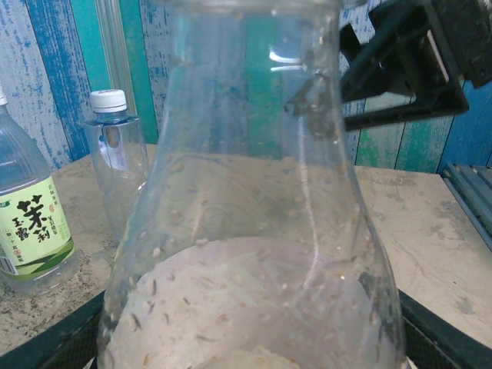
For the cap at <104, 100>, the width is 0.021 m.
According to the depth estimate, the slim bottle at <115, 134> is 0.303 m from the camera.
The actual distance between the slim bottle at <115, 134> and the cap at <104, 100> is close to 0.035 m.
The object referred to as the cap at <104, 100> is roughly 0.033 m long.
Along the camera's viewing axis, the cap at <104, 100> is 0.290 m out.
